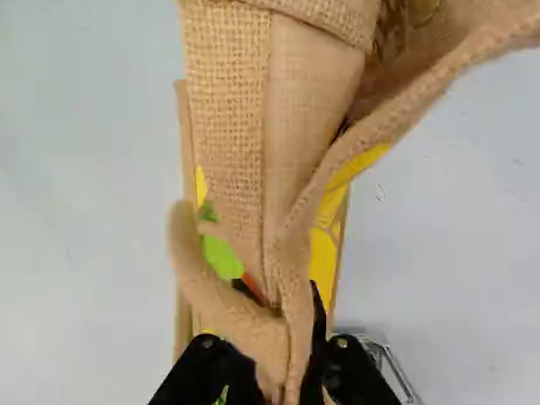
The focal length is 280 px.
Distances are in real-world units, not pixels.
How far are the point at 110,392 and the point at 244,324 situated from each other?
1.116m

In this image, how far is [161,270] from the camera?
845mm

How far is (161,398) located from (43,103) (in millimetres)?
982

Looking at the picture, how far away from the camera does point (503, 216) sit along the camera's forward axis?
0.800 m

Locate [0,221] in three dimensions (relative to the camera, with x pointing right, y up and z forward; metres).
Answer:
(-0.815, -0.058, 0.843)

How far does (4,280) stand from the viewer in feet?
2.831

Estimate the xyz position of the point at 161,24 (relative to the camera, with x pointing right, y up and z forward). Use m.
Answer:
(-0.283, 0.461, 0.766)

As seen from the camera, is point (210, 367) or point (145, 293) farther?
point (145, 293)

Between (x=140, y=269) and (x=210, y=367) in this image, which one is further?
(x=140, y=269)

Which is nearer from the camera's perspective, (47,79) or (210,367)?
(210,367)

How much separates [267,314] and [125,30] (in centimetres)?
90.9

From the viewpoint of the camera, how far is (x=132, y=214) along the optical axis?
2.717 feet

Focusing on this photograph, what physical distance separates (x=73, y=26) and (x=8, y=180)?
0.473 metres

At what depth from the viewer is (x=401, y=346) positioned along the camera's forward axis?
848 millimetres

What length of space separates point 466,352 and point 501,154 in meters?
0.612

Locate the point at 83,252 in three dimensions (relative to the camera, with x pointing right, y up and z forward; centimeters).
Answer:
(-56.6, -15.2, 84.6)

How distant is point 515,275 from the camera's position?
0.818 metres

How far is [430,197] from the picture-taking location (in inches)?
31.47

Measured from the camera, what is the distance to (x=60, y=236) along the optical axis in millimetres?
842

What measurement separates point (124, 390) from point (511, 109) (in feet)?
4.733

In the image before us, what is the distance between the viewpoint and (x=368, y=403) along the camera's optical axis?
0.094 metres
